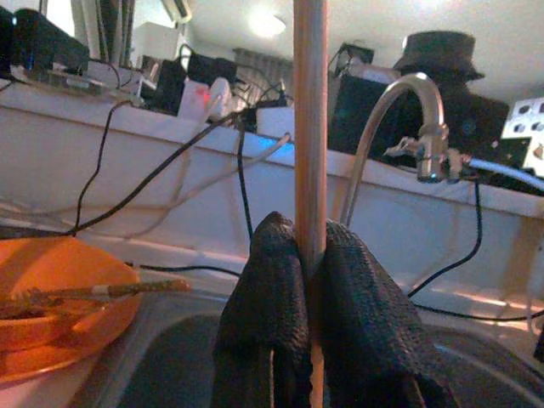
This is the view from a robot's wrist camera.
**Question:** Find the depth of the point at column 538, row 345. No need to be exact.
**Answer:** 19 inches.

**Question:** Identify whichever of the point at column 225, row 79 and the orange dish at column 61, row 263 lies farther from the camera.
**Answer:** The point at column 225, row 79.

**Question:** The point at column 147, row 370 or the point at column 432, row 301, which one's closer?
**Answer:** The point at column 147, row 370.

